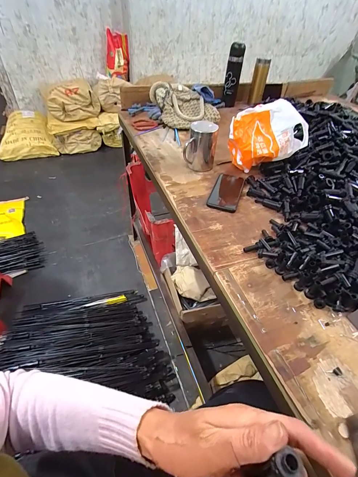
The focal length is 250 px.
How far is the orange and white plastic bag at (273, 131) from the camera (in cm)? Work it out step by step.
Edge pixels: (229, 152), (307, 123)
Actual span ≈ 23.2 cm
Span in the image = √((307 - 229)² + (152 - 123)²) = 83 px
Distance from the camera = focal length · actual span / span in the image = 250 · 23.2 / 83 = 69.9 cm
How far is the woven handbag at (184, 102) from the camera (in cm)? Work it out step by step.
Edge pixels: (150, 101), (218, 110)
Actual span ≈ 26.4 cm
Span in the image = √((218 - 150)² + (110 - 101)²) = 69 px
Distance from the camera = focal length · actual span / span in the image = 250 · 26.4 / 69 = 95.7 cm
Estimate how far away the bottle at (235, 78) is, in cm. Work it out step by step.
Edge pixels: (238, 42), (226, 107)
Actual span ≈ 28.8 cm
Span in the image = √((238 - 226)² + (107 - 42)²) = 66 px
Distance from the camera = focal length · actual span / span in the image = 250 · 28.8 / 66 = 109.1 cm
